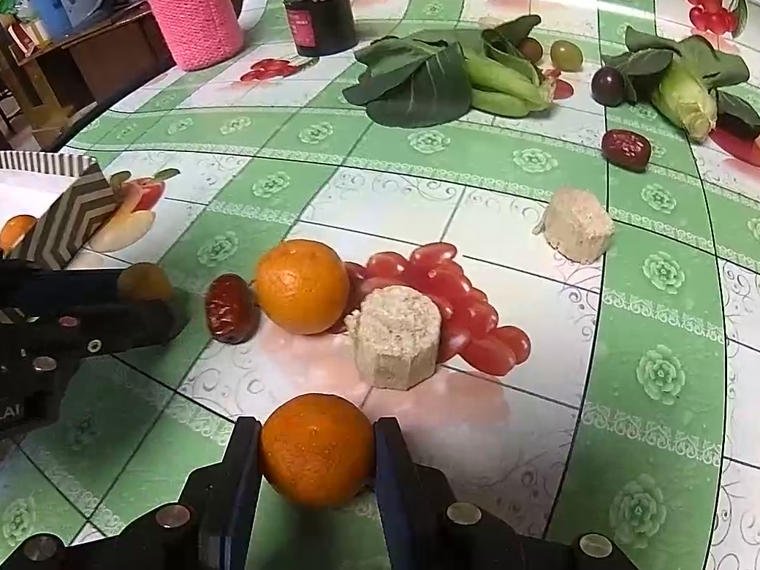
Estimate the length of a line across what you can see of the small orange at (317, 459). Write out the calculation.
Real span ≈ 2.9 cm
Endpoints: (317, 393), (317, 508)
Span in pixels = 508 - 393 = 115 px
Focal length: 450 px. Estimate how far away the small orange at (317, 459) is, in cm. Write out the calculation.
Depth = focal length · real span / span in pixels = 450 · 2.9 / 115 = 11.3 cm
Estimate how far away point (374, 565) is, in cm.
11.1
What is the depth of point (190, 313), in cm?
18.6
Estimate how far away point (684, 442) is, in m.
0.103
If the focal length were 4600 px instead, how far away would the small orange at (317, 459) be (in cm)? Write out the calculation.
Depth = focal length · real span / span in pixels = 4600 · 2.9 / 115 = 116.0 cm
